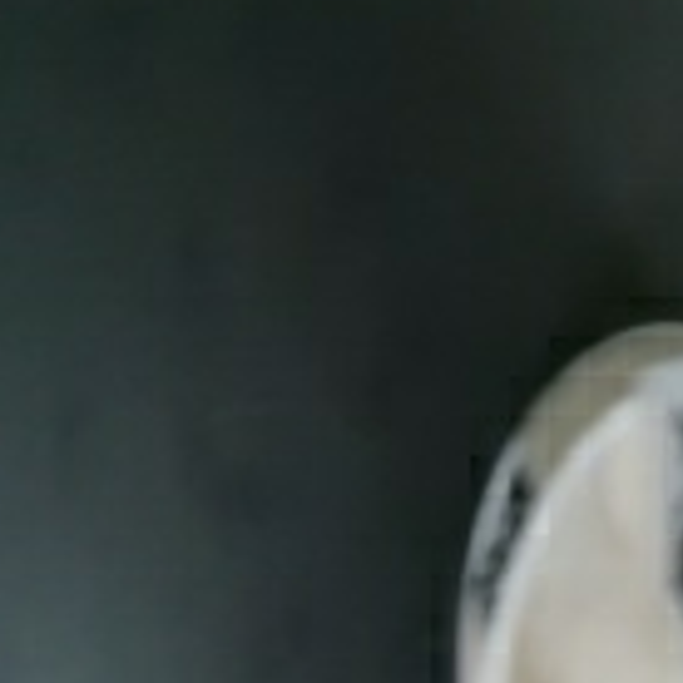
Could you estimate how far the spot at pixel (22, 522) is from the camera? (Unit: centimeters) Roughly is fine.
20 cm
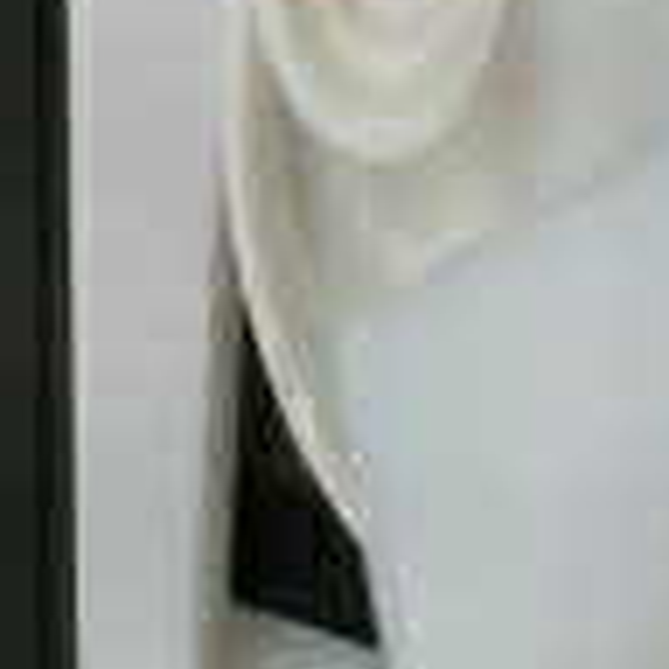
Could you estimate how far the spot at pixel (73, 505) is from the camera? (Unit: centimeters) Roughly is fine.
21 cm
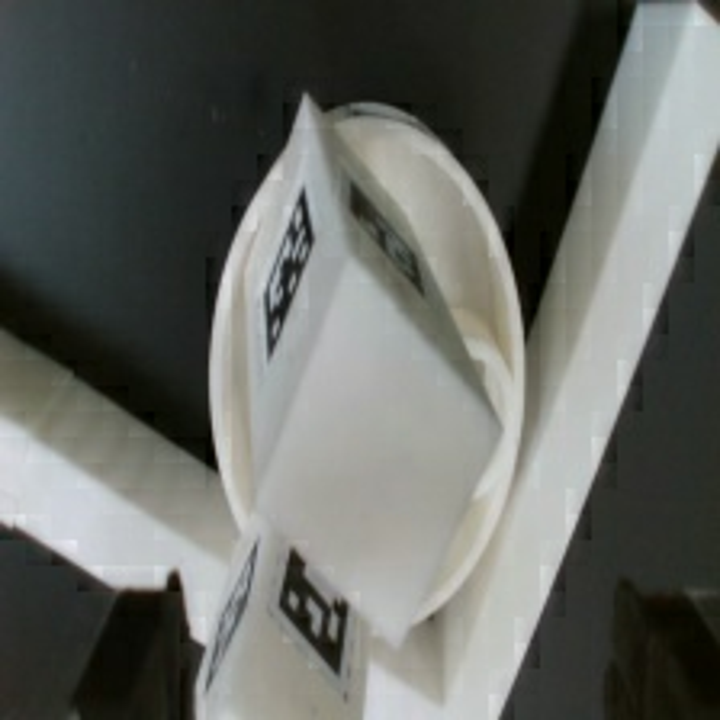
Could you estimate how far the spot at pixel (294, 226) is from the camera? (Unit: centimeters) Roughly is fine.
12 cm
